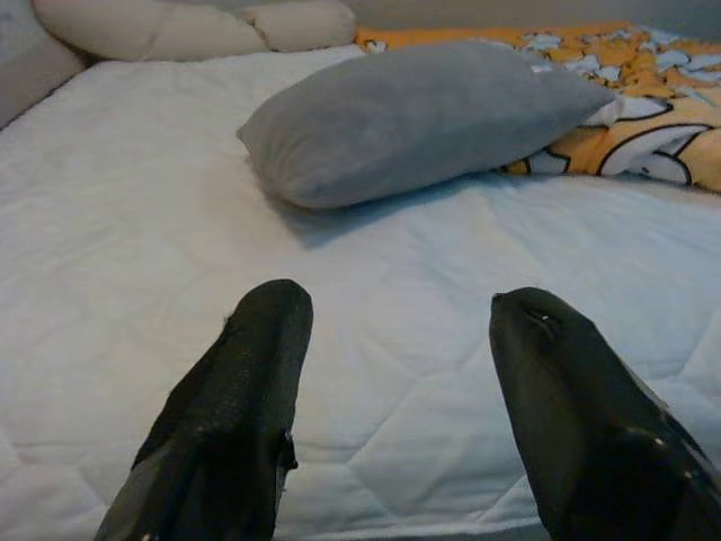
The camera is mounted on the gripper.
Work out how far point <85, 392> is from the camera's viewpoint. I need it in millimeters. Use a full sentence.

Seen from the camera, point <85, 392> lies at a depth of 342 mm.

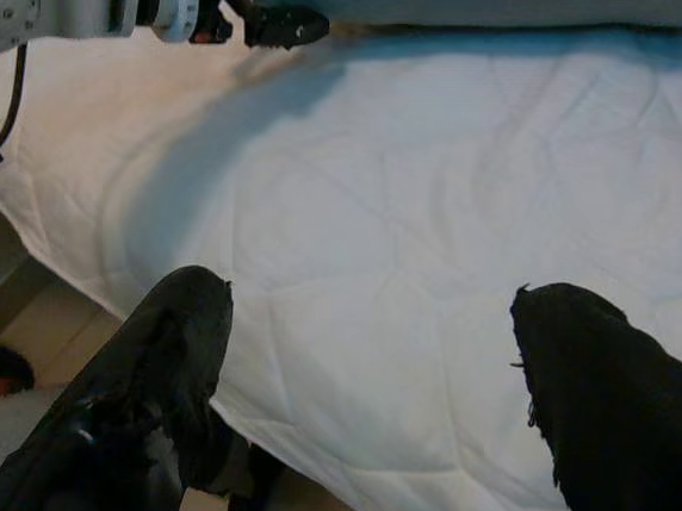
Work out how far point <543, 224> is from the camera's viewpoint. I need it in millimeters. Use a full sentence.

Seen from the camera, point <543, 224> lies at a depth of 289 mm.

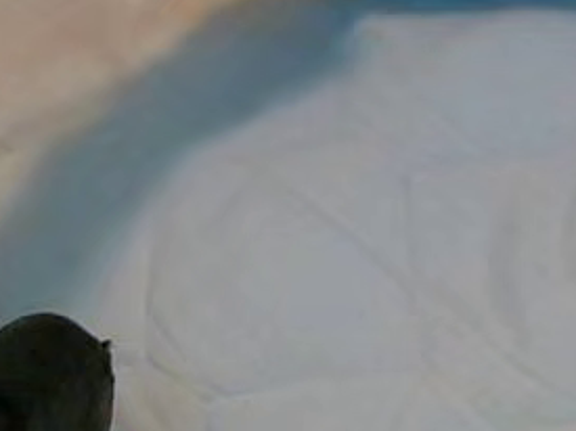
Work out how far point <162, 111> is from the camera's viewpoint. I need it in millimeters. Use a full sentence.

Seen from the camera, point <162, 111> lies at a depth of 403 mm.

